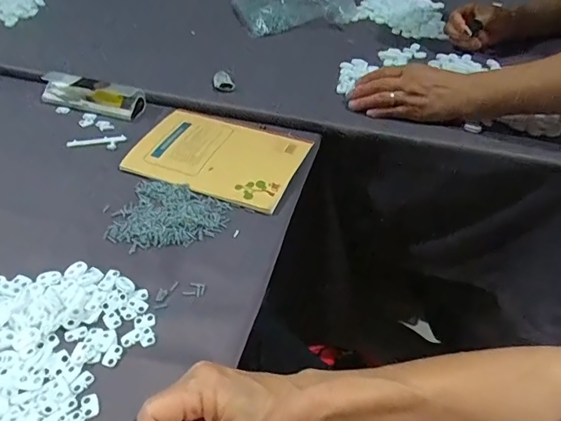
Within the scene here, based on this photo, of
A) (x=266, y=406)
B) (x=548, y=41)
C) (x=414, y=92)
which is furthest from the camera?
(x=548, y=41)

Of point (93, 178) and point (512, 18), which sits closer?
point (93, 178)

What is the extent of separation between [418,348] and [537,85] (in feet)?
1.958

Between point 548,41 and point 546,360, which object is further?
point 548,41

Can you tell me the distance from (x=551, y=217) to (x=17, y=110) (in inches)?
31.39

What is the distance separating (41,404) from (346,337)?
2.344 feet

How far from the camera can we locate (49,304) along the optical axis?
0.414 m

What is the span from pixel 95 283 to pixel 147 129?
0.277 m

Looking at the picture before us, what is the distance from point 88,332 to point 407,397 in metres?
0.270

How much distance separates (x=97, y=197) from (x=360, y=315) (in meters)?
0.592

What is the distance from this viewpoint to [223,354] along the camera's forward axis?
0.389 metres

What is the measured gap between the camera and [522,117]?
0.615m

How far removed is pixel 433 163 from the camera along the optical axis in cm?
63.3

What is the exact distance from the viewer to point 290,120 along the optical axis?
2.147 ft

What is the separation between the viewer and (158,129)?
25.11 inches

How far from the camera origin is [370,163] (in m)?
0.678

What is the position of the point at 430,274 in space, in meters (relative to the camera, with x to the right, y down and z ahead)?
(0.259, 0.111, 0.795)

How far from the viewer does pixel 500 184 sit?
2.074 ft

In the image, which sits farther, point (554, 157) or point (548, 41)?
point (548, 41)

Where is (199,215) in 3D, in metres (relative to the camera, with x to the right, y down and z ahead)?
(-0.091, 0.006, 0.516)

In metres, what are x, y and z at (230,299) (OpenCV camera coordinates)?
(-0.047, 0.083, 0.433)

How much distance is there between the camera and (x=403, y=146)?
2.052 feet

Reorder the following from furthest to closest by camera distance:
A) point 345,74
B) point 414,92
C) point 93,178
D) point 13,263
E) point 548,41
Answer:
point 548,41
point 345,74
point 414,92
point 93,178
point 13,263
